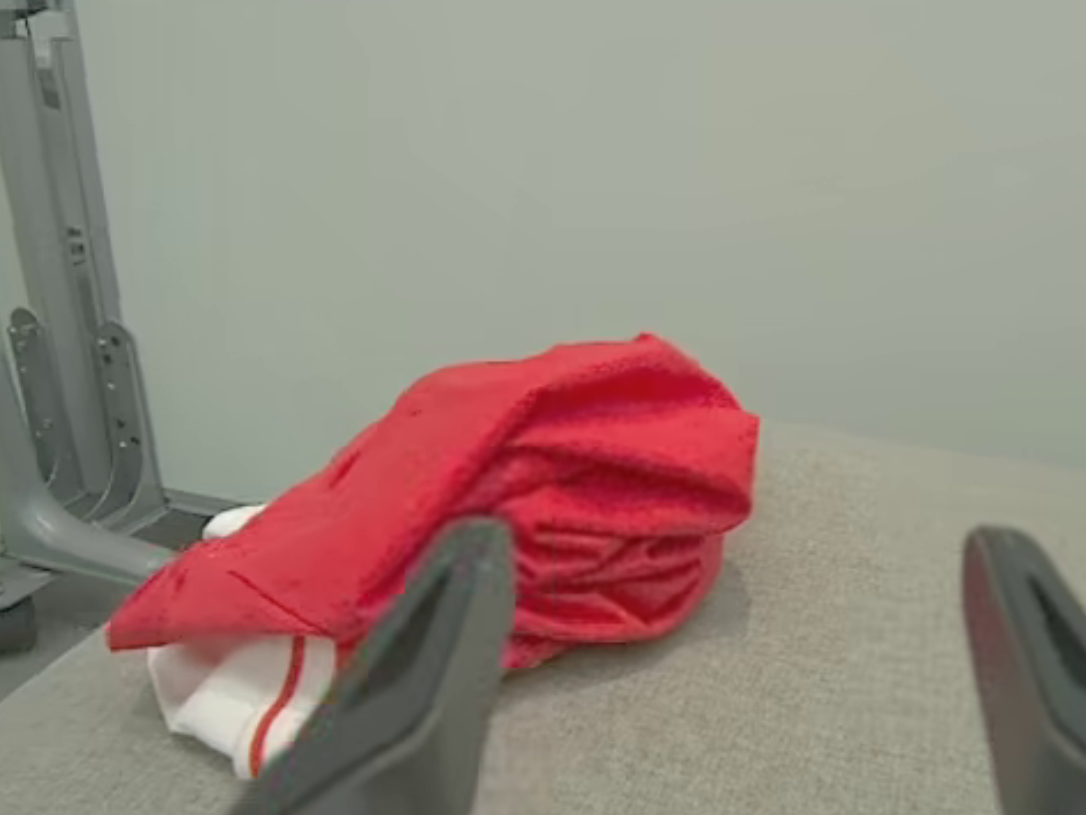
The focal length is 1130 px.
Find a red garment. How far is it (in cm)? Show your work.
Pixel: (592, 443)
Opposite edges: (146, 583), (752, 467)
Apparent size = sqrt((752 - 146)**2 + (583 - 467)**2) = 617 px
Physical size ~ 17.8 cm
Depth = focal length * physical size / apparent size = 1130 * 17.8 / 617 = 32.6 cm
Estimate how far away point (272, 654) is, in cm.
31.4
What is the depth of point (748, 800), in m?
0.298
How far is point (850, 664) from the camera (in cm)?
35.2
